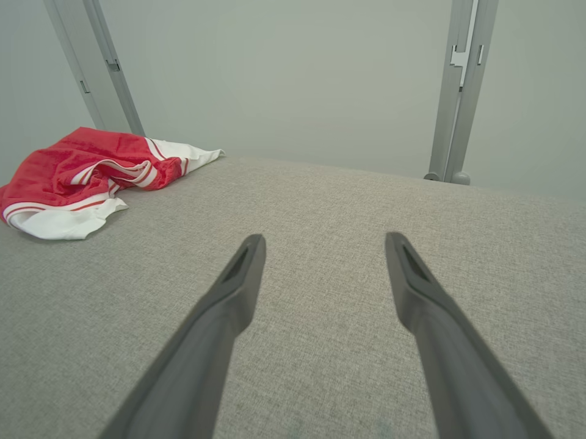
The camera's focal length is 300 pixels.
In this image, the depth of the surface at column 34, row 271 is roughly 30.9 centimeters.
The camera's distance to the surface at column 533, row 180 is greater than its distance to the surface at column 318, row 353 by 41.0 centimeters.
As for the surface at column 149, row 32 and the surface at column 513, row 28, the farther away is the surface at column 149, row 32.
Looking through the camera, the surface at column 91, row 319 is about 24.7 centimeters away.
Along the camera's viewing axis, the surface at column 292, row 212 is 33.5 centimeters out.
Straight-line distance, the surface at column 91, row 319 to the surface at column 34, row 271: 11.9 centimeters.
